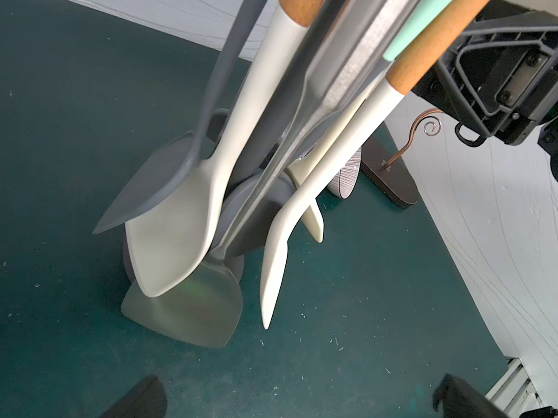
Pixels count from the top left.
What's the left-right separation from the fingertips to the spatula at (278,249)?
That's 0.6 inches to the left.
The spatula at (278,249) is how far from the camera?
About 6.9 inches.
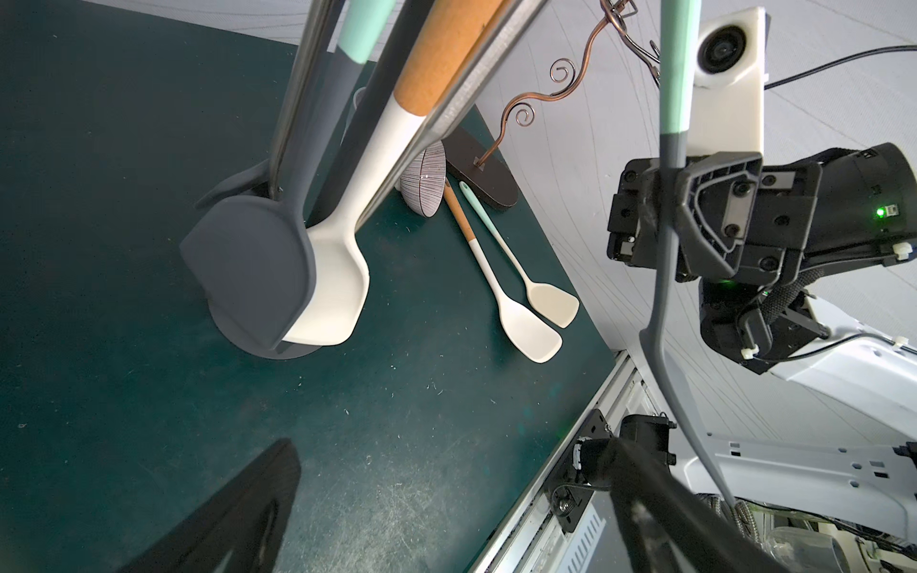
What's the left-right separation from the fingertips to the striped bowl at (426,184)?
That's 1.6 inches to the left.
The striped bowl is how far from the camera?
About 18.9 inches.
